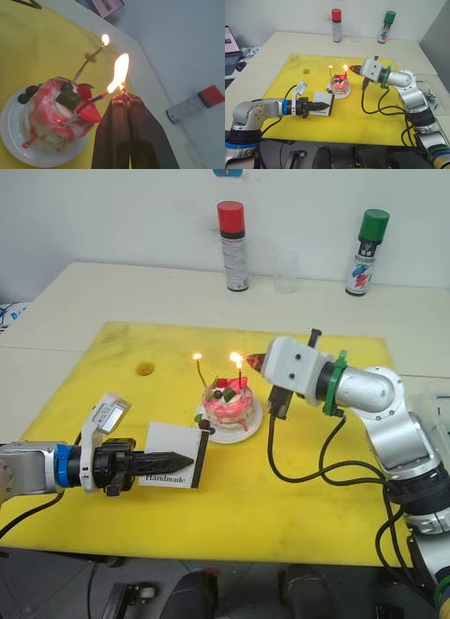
Prompt: How far from the match stub seen at (122, 93) is the spot at (30, 101), in millimetres? A rough figure will do. Leave out the unit.
Response: 125

Prompt: The spot at (7, 104) or the match stub seen at (122, 93): which one is farther away from the camera?
Response: spot at (7, 104)

Prompt: Is the spot at (2, 81) more distant from the camera than 400mm? (Y/N)
Response: N

